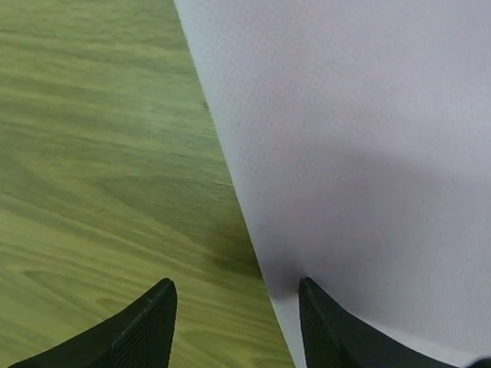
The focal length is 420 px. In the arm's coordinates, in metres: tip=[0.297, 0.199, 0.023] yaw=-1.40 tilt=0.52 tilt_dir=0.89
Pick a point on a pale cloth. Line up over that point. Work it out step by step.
Pale cloth: at (388, 134)
Where the gripper would land: (246, 271)
Error right in the image ≈ 0.044 m
Error up in the image ≈ 0.056 m
Image right, in the arm's axes = (cos(yaw), sin(yaw)) = (cos(-1.40), sin(-1.40)) = (0.170, -0.985)
Image up, in the arm's axes = (-sin(yaw), cos(yaw)) = (0.985, 0.170)
Move = error right * image right + error up * image up = 0.044 * (0.170, -0.985) + 0.056 * (0.985, 0.170) = (0.063, -0.034) m
Goal = tip + move = (0.297, 0.199) + (0.063, -0.034) = (0.360, 0.165) m
Length of the move = sqrt(0.063^2 + (-0.034)^2) = 0.072 m
Lined up before the move (within 0.02 m)? 0.072 >= 0.02, so no
